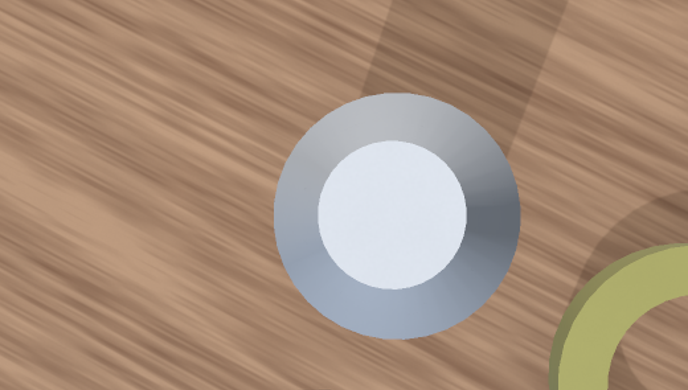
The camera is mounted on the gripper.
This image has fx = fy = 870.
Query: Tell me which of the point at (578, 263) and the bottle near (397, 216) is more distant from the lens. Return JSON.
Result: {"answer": "point at (578, 263)"}
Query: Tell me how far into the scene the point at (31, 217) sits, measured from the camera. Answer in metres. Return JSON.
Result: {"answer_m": 0.395}
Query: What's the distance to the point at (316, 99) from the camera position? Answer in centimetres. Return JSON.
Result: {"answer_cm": 38.7}
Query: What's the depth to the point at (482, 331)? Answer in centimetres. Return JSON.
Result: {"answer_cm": 37.9}
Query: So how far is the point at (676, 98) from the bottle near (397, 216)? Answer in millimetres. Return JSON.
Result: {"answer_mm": 245}
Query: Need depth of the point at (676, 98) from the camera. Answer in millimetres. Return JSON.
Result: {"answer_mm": 375}
